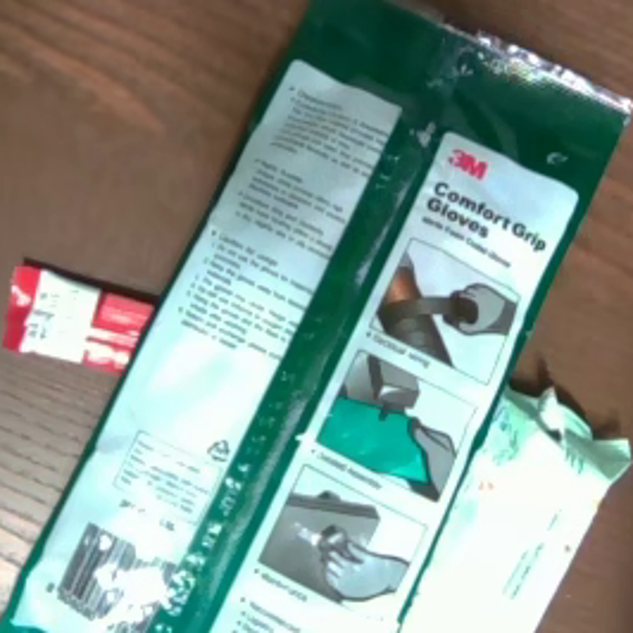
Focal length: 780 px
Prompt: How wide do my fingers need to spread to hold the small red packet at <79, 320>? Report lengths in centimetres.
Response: 3.2 cm

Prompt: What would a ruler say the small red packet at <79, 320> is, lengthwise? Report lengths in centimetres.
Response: 5.3 cm

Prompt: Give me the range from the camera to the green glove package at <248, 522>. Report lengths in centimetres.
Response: 28.3 cm

